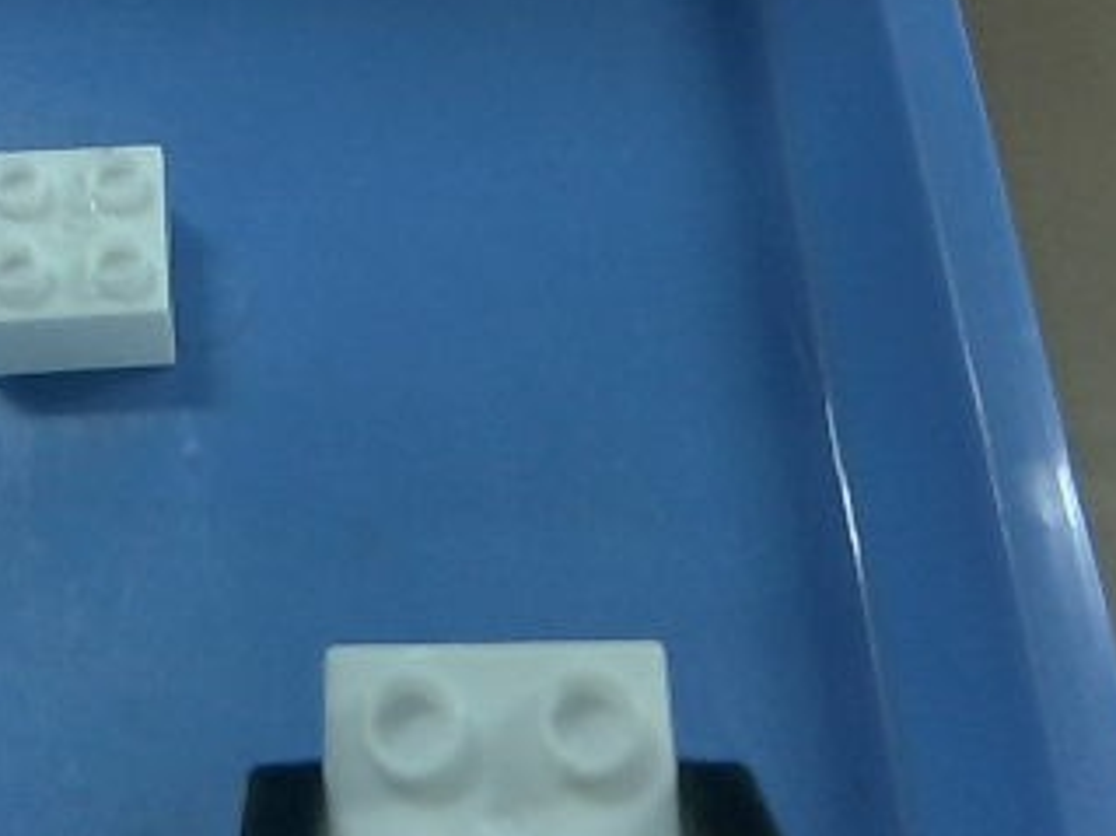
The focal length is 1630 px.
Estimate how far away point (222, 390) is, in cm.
27.3
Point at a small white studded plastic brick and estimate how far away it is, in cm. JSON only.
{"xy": [498, 778], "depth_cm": 14.8}
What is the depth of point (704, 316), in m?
0.29
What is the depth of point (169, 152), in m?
0.30
